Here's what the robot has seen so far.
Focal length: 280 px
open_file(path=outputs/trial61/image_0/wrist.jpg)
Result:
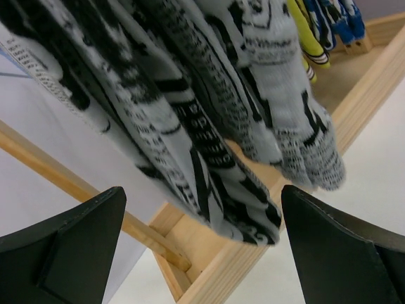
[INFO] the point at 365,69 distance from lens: 0.488 meters.
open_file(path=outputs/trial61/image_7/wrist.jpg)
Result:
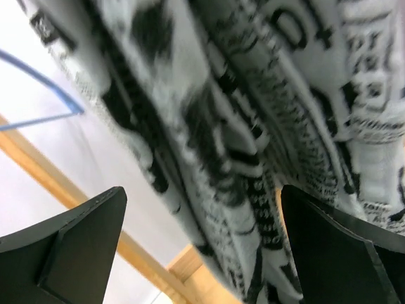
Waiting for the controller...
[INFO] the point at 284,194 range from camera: 0.138 meters.
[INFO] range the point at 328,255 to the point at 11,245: 0.096 meters.
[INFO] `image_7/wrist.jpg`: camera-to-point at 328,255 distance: 0.092 meters.
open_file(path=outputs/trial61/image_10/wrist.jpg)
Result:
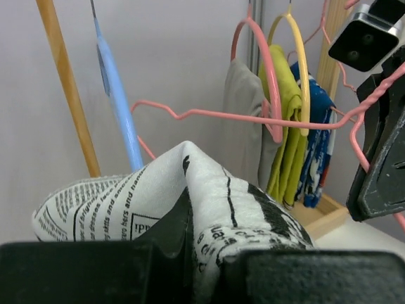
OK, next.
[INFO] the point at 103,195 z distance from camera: 0.157 meters.
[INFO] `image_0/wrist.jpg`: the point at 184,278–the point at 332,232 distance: 0.378 meters.
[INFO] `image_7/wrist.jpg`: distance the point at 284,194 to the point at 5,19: 0.564 meters.
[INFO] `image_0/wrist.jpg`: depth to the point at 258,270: 0.369 meters.
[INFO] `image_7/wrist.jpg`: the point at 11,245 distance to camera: 0.070 meters.
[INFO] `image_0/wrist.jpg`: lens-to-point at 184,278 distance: 0.421 meters.
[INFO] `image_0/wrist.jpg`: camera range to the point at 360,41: 0.506 meters.
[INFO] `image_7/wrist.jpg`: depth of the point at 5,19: 0.471 meters.
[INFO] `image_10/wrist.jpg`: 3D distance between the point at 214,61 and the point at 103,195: 0.665 meters.
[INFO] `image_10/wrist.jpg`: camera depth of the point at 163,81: 0.676 meters.
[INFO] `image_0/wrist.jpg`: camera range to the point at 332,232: 0.090 meters.
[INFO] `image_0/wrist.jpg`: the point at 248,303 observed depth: 0.347 meters.
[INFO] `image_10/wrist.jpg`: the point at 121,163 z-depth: 0.682 meters.
